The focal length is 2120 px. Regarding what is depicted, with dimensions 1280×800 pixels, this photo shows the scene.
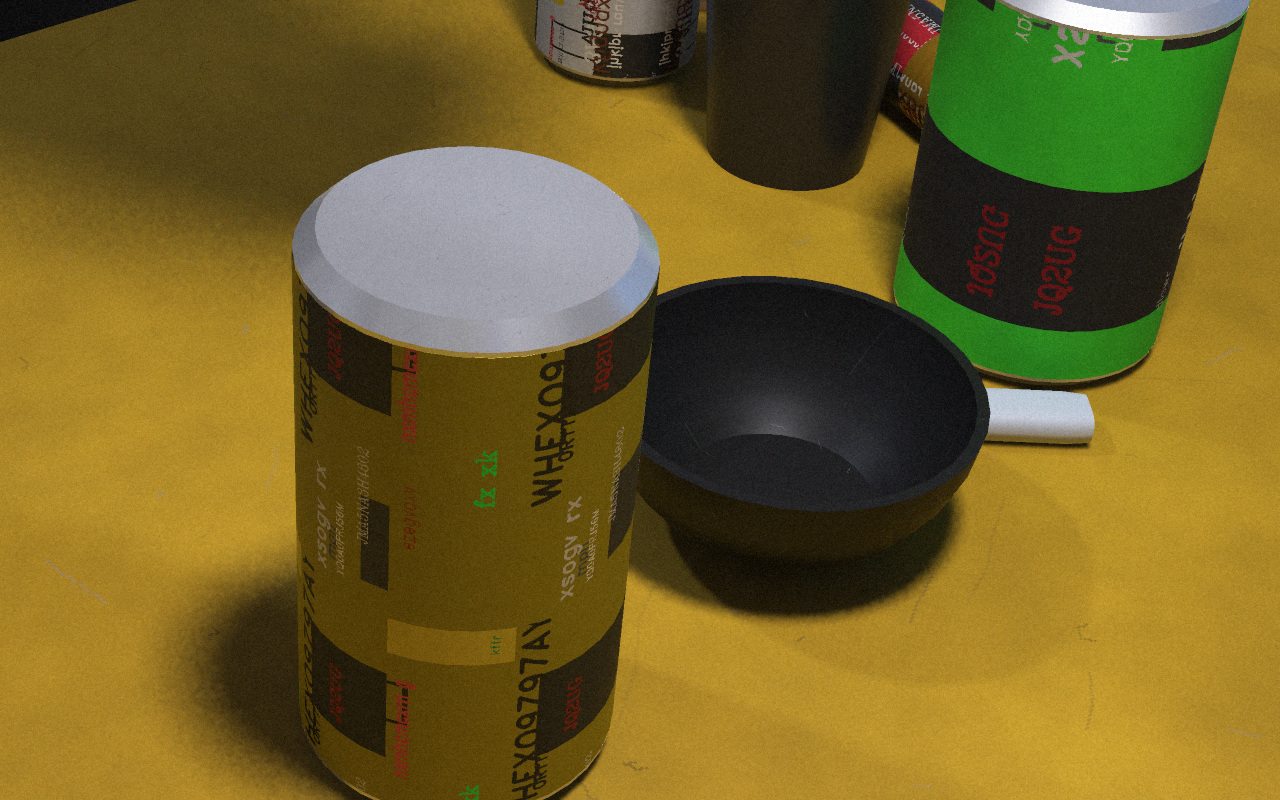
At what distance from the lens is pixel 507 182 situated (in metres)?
0.392

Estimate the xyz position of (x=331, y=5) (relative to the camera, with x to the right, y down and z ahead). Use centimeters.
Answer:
(-10.4, -13.3, 71.2)

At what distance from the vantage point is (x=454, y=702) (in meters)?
0.403

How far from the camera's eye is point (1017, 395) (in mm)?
547

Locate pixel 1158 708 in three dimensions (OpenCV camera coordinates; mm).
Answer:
(115, 69, 471)

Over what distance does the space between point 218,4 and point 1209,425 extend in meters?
0.354

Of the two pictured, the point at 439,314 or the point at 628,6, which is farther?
the point at 628,6

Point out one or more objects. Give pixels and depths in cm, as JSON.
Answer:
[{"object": "can", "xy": [466, 468], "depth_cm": 37.0}]

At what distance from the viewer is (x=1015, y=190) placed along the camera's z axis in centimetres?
53.2

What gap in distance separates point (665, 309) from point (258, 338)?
0.368ft

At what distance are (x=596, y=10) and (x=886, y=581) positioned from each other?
0.802 feet

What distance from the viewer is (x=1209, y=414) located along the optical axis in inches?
22.18

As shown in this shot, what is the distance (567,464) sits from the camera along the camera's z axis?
1.235 feet

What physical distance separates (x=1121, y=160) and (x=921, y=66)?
0.144m

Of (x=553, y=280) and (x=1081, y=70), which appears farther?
(x=1081, y=70)

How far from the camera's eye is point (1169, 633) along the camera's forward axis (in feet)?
1.612

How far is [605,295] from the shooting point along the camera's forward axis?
366 millimetres
